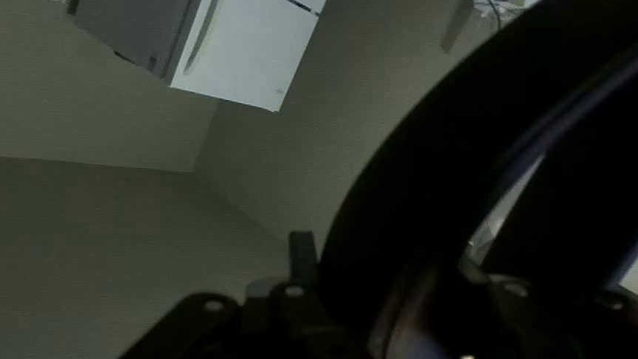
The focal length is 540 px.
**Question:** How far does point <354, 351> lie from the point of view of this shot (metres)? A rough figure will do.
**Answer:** 0.10 metres

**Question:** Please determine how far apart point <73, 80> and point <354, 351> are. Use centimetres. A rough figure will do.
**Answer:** 270 centimetres

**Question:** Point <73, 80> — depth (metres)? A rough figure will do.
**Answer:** 2.48 metres

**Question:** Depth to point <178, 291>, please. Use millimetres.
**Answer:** 2050 millimetres

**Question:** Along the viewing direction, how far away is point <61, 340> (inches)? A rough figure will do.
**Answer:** 61 inches

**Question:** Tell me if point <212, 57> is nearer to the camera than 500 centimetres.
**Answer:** yes

